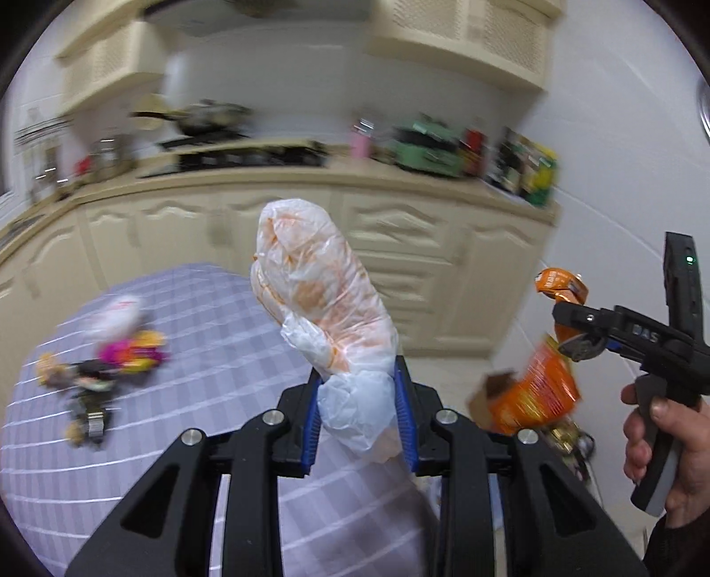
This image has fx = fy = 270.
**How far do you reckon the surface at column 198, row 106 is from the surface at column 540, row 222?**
1.374 metres.

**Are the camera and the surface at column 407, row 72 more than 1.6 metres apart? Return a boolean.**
False

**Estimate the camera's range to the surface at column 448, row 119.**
1.076 metres.

